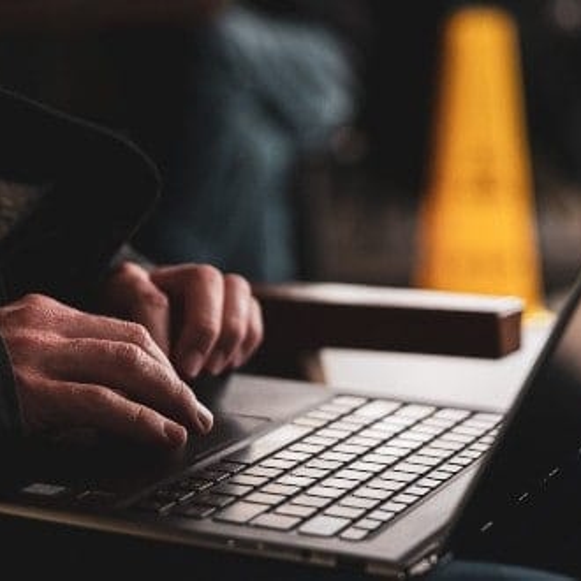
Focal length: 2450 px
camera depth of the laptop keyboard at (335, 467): 1055 mm
